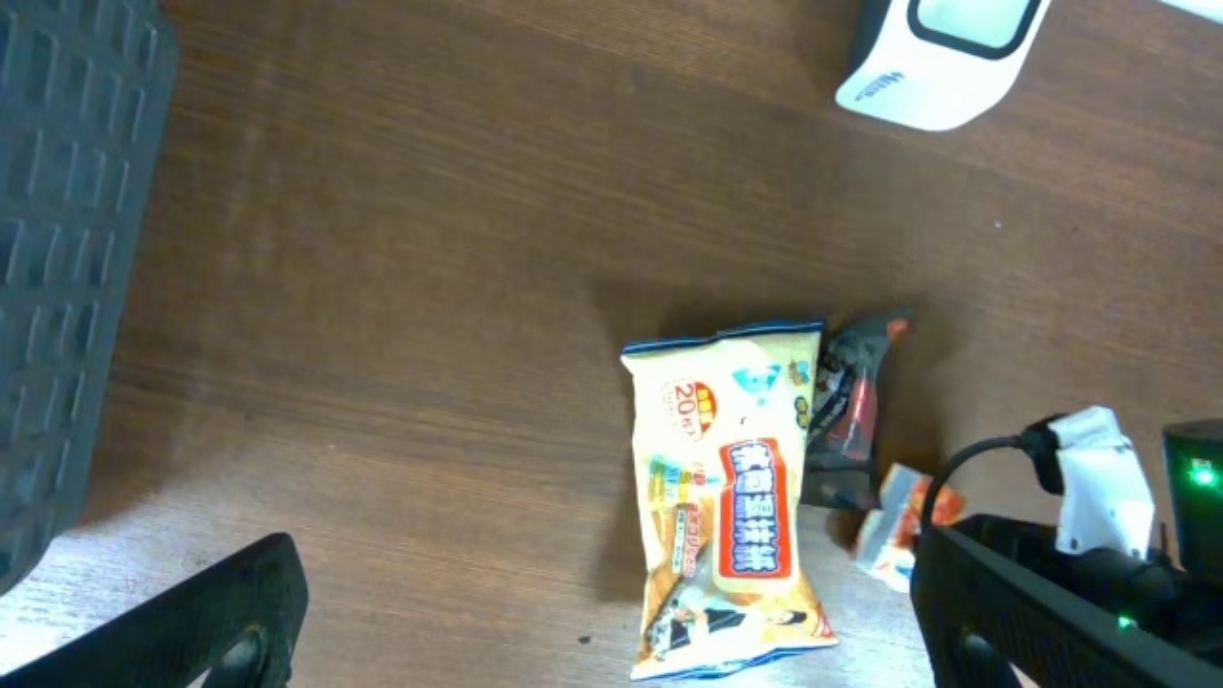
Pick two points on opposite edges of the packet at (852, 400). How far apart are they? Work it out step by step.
Actual size ≈ 12.4 cm
Edges: (834, 507), (867, 320)
Size in pixels = sqrt((867 - 834)^2 + (507 - 320)^2) = 190 px
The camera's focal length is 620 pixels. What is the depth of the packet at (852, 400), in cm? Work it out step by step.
Depth = focal length * actual size / size in pixels = 620 * 12.4 / 190 = 40.5 cm
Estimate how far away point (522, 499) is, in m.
0.399
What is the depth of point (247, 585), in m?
0.080
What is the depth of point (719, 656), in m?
0.371
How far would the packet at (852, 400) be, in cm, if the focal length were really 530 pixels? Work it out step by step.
Depth = focal length * actual size / size in pixels = 530 * 12.4 / 190 = 34.6 cm
